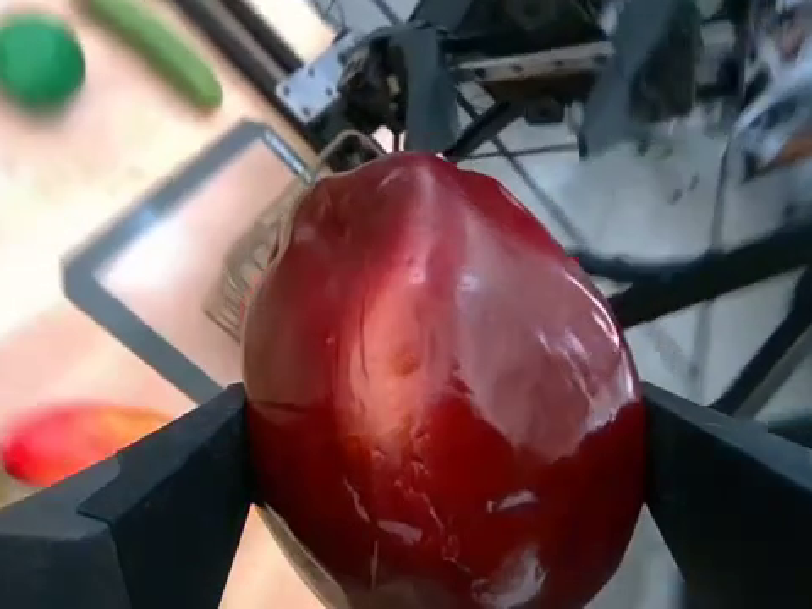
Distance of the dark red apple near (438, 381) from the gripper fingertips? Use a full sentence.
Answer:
Right now, the dark red apple near (438, 381) is 3.5 centimetres from the gripper tips.
